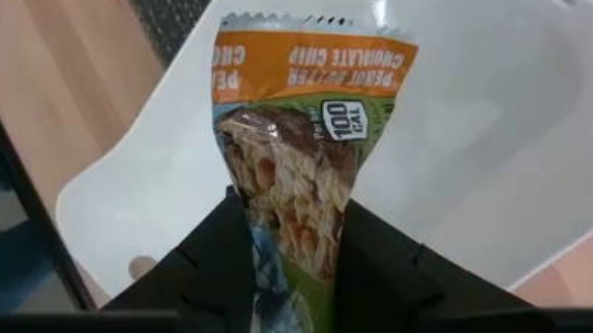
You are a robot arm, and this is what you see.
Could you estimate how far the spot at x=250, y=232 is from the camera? Approximately 8.4 cm.
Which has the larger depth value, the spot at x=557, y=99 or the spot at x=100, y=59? Probably the spot at x=100, y=59.
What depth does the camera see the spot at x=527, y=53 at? 20.5 cm or so.
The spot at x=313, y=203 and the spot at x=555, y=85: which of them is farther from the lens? The spot at x=555, y=85, I'd say.
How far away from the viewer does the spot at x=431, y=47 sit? Estimated at 21.6 cm.
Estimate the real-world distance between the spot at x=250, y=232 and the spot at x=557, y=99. Somewhere around 17.1 cm.
